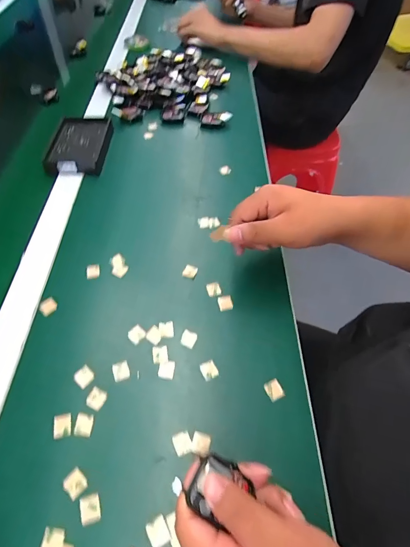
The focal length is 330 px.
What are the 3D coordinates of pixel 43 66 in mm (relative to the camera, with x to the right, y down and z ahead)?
(-702, -900, 1388)

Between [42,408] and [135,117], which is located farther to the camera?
[135,117]

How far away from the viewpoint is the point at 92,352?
356mm

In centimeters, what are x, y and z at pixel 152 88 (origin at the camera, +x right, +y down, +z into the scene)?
(-10.4, -36.7, 64.3)

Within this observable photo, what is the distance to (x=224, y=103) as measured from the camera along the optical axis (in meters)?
0.66

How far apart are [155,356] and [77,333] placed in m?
0.10

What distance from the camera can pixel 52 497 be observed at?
27.9 centimetres

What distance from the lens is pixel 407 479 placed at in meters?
0.25

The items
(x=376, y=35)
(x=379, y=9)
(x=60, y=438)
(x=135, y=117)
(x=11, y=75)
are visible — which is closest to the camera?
(x=60, y=438)

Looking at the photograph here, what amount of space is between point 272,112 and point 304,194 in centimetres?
76.7

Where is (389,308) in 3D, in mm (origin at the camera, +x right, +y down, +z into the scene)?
(257, 48, 479)

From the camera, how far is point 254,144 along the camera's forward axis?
610 millimetres

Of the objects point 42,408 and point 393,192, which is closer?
point 42,408

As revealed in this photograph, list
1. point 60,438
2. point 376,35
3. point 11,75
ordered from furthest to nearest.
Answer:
1. point 11,75
2. point 376,35
3. point 60,438

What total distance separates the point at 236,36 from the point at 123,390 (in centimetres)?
80.0

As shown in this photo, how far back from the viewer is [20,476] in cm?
28.4

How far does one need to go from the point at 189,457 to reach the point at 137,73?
2.301ft

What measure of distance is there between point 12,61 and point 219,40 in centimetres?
99.7

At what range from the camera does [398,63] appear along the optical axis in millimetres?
2230

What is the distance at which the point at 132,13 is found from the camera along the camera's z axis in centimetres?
112.0

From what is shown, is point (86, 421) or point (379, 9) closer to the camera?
point (86, 421)

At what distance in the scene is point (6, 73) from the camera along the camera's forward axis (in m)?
1.26

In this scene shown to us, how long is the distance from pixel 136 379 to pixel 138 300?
94 mm
